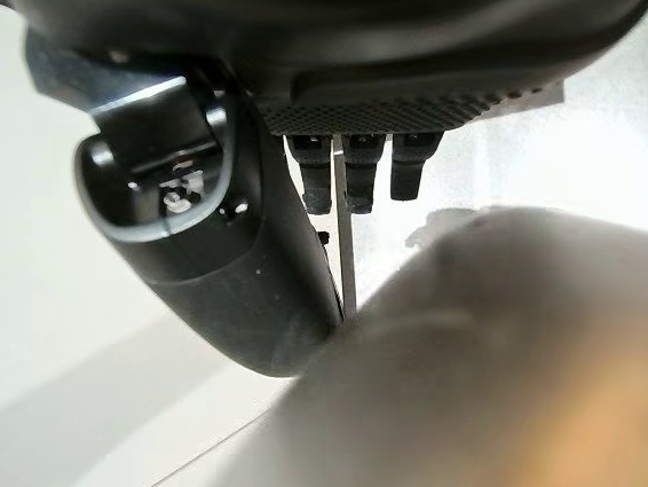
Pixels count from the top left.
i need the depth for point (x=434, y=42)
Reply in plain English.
The range from the camera to point (x=434, y=42) is 59 mm.
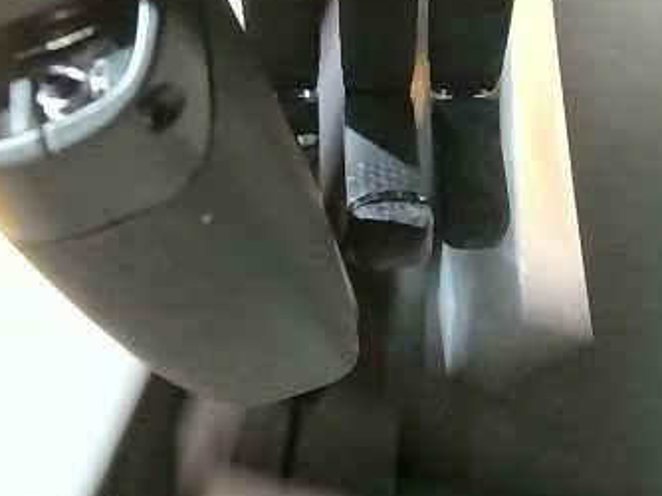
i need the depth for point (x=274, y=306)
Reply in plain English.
The range from the camera to point (x=274, y=306) is 78 mm.
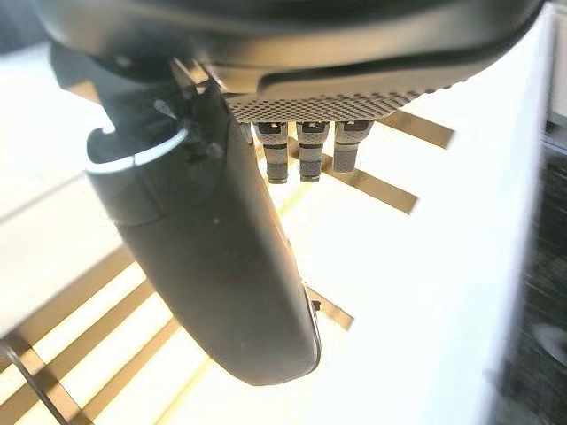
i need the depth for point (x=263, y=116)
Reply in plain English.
The range from the camera to point (x=263, y=116) is 80 mm.
